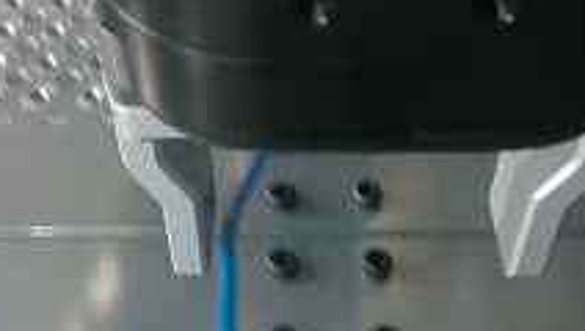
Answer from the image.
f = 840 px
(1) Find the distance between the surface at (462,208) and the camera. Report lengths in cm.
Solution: 29
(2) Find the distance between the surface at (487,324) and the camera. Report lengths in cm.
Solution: 26
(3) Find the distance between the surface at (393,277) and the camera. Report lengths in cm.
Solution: 27
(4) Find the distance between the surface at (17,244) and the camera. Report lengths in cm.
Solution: 27
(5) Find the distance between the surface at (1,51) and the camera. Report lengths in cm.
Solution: 34
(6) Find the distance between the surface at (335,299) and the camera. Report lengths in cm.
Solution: 26
